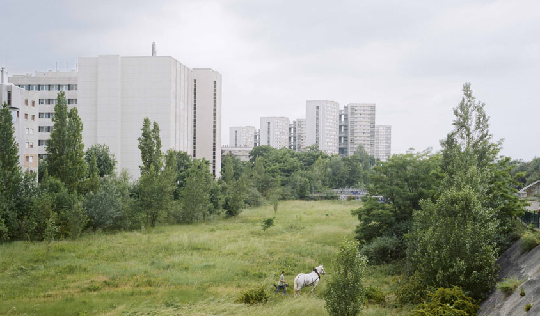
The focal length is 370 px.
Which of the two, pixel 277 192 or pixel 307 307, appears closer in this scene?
pixel 307 307

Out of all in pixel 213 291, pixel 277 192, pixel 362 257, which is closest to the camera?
pixel 362 257

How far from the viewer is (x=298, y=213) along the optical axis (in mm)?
53318

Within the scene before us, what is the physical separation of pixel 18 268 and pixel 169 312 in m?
12.6

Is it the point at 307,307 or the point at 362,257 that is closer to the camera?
the point at 362,257

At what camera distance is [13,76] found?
78972mm

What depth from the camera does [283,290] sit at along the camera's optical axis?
63.4 feet

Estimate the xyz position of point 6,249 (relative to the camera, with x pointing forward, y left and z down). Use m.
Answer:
(27.09, 19.47, 6.78)

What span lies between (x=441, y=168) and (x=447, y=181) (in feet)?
14.6

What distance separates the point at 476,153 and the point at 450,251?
10000mm

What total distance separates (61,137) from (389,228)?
32721 millimetres

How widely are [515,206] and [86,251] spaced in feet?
95.5

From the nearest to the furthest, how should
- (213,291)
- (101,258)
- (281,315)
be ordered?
(281,315) → (213,291) → (101,258)

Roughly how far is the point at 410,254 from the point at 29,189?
107 feet

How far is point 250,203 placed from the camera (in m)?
65.3

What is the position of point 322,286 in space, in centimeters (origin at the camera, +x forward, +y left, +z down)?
(2019, -289, 715)

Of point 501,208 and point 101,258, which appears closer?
point 501,208

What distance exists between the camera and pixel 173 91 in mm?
72897

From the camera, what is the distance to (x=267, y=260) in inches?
1028

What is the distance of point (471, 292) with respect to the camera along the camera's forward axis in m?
15.4

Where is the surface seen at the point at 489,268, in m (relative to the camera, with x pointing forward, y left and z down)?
(15.34, -9.26, 4.69)

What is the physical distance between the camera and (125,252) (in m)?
27.5

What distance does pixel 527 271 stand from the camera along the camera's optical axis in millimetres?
15259
